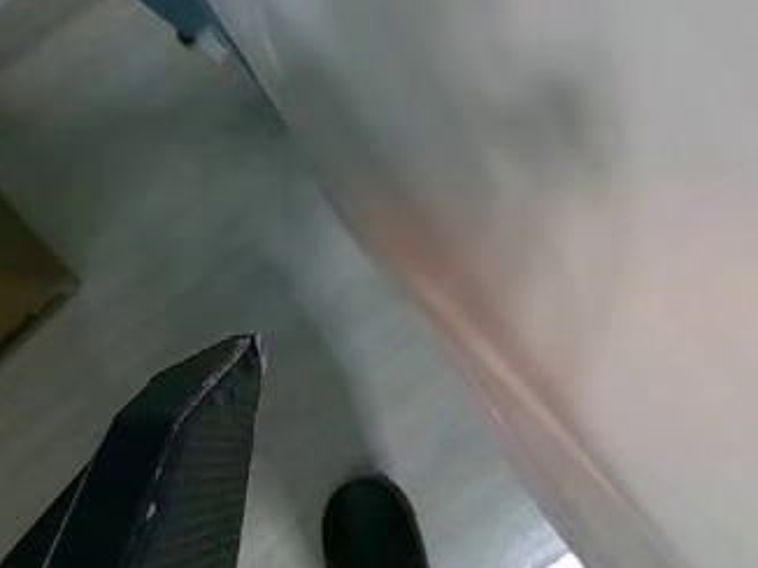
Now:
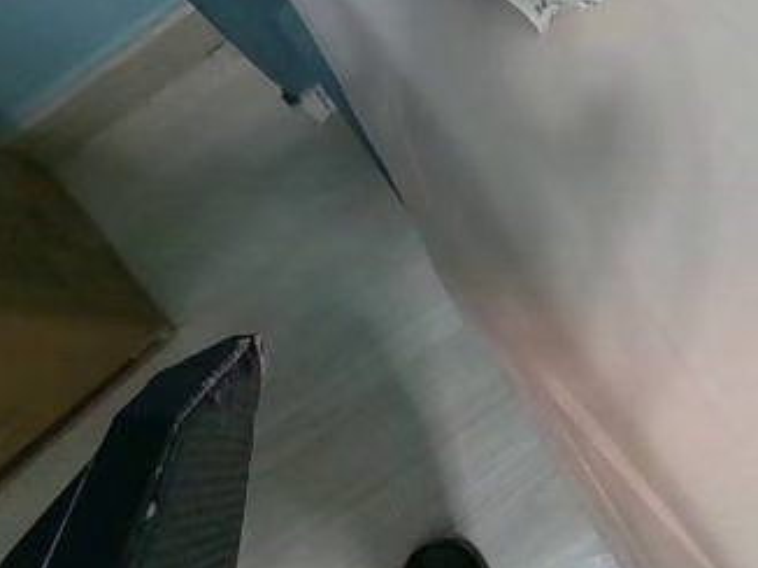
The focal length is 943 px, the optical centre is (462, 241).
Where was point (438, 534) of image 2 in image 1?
[358, 473]
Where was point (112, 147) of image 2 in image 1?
[2, 97]
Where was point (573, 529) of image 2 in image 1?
[492, 460]
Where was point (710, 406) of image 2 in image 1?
[578, 301]
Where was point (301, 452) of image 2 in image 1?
hidden
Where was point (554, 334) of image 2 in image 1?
[424, 239]
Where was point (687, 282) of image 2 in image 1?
[552, 178]
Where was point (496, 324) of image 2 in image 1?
[371, 237]
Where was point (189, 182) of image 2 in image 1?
[85, 130]
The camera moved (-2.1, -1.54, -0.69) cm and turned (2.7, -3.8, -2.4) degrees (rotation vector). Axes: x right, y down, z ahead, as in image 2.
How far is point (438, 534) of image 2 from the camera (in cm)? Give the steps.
Same point in image 1: (358, 473)
Lens distortion: small
Corrected for the turn = (358, 473) rotated by (-2.7, 3.8, 2.4) degrees = (409, 516)
Parallax in x = 409 - 438 = -29 px
Pixels from centre = 409 - 462 = -53 px
Depth = (focal length × move right - pixels from centre × move ahead) / parallax = (943 × (-2.1) - (-53) × (-0.69)) / (-29) = (-1980.3 - 36.57) / (-29) = -2016.87 / (-29) = 69.5 cm
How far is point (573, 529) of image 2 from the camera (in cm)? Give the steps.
Same point in image 1: (492, 460)
Lens distortion: small
Corrected for the turn = (492, 460) rotated by (-2.7, 3.8, 2.4) degrees = (545, 511)
Parallax in x = 545 - 573 = -28 px
Pixels from centre = 545 - 462 = 83 px
Depth = (focal length × move right - pixels from centre × move ahead) / parallax = (943 × (-2.1) - 83 × (-0.69)) / (-28) = (-1980.3 - (-57.27)) / (-28) = -1923.03 / (-28) = 68.7 cm
